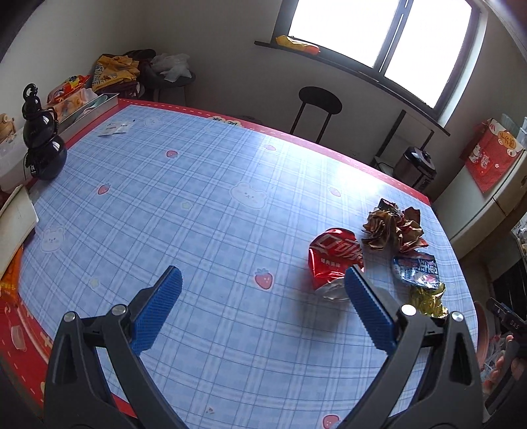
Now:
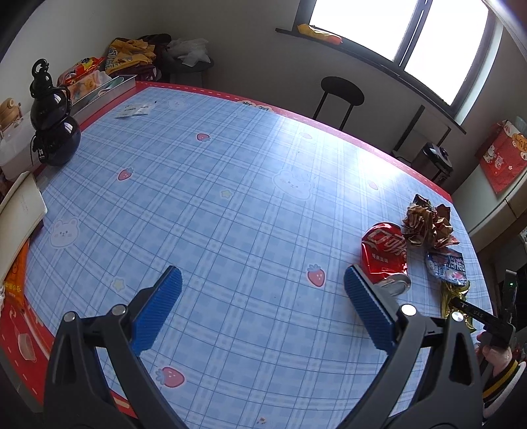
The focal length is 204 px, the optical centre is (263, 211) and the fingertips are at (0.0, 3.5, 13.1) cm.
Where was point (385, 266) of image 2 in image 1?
[335, 270]
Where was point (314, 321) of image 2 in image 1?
[260, 320]
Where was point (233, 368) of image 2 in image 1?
[183, 358]
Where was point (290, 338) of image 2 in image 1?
[235, 335]
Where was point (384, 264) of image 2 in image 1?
[335, 269]
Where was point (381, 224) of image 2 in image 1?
[332, 230]
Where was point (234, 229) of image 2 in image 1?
[190, 236]
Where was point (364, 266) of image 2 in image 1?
[310, 270]
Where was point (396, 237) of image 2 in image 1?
[348, 241]
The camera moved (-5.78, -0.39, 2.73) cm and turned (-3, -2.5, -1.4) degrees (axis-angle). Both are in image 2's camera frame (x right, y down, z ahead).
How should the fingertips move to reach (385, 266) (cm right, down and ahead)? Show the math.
Match in image 1: (335, 270)
Lens distortion: too large to triangulate
Depth ≈ 24.2 cm
Right of the camera ≈ 17.1 cm
Down from the camera ≈ 7.6 cm
Offset = (right, down, depth) - fingertips = (17.1, 7.6, 24.2) - (0.0, 3.5, 13.1) = (17.1, 4.1, 11.1) cm
If I closed now, would that point be between the fingertips? no
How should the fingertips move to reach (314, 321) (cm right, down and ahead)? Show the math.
Match in image 1: (260, 320)
Lens distortion: too large to triangulate
Depth ≈ 21.0 cm
Right of the camera ≈ 6.0 cm
Down from the camera ≈ 12.9 cm
Offset = (right, down, depth) - fingertips = (6.0, 12.9, 21.0) - (0.0, 3.5, 13.1) = (6.0, 9.4, 7.9) cm
If I closed now, would that point be between the fingertips? no
